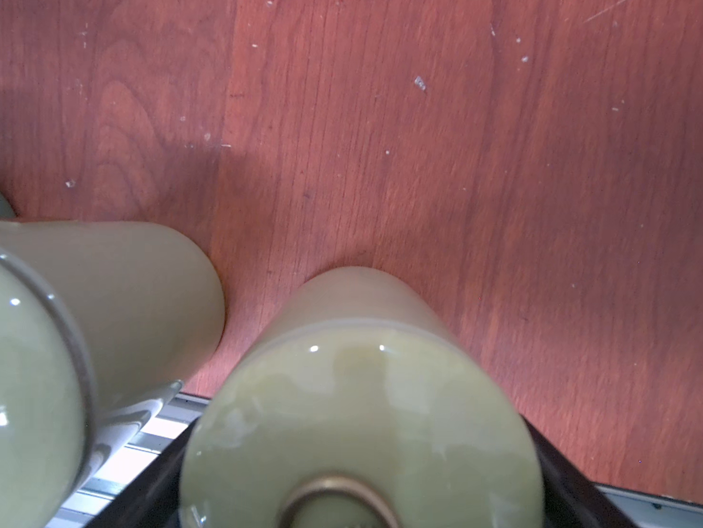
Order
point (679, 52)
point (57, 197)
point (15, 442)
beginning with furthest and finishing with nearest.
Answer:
point (57, 197) → point (679, 52) → point (15, 442)

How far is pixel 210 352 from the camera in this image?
15.3 centimetres

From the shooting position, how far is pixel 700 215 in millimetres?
139

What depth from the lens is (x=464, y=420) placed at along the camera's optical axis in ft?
0.19

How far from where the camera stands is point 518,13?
0.13 meters

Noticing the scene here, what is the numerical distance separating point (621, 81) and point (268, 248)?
0.17 meters

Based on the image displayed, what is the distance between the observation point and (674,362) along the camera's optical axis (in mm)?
149

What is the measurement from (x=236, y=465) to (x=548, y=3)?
0.615 feet

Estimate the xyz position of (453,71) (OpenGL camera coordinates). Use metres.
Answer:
(0.045, 0.080, -0.138)

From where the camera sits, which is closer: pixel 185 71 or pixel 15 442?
pixel 15 442

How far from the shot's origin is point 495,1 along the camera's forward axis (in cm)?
13.3

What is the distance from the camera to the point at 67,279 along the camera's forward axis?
0.279 ft

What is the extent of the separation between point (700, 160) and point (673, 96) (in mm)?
29

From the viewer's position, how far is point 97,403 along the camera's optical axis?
8.3cm

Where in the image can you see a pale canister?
(362, 367)

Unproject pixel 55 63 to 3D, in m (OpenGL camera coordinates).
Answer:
(-0.135, 0.086, -0.148)

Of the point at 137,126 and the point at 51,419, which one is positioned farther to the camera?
the point at 137,126
